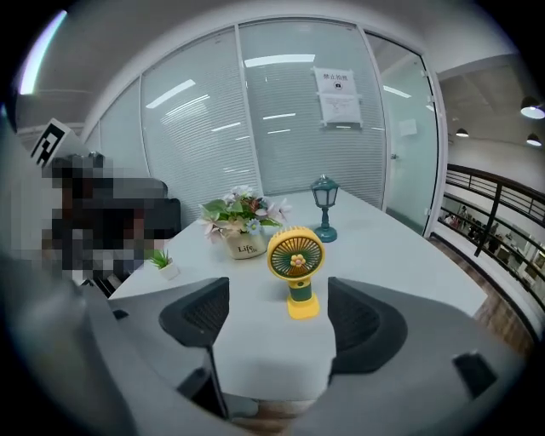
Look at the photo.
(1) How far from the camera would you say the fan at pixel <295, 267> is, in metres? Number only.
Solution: 0.16
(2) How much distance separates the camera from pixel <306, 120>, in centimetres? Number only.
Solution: 79
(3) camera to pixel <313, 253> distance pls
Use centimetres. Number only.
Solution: 16
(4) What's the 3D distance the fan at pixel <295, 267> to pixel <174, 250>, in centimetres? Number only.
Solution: 52
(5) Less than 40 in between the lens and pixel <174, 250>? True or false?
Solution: True
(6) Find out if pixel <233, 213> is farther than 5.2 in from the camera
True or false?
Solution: True
